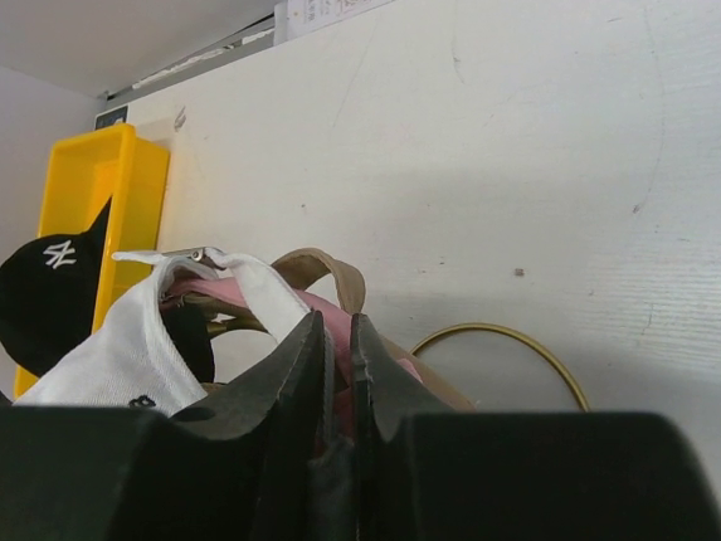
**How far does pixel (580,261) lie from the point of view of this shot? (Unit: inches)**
Roughly 11.2in.

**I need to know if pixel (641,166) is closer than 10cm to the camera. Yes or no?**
No.

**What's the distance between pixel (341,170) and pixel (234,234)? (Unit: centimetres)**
Roughly 14.9cm.

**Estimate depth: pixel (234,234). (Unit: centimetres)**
Roughly 50.1cm.

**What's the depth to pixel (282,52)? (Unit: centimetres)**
Roughly 48.8cm.

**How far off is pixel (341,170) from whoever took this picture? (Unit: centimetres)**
Roughly 41.6cm.

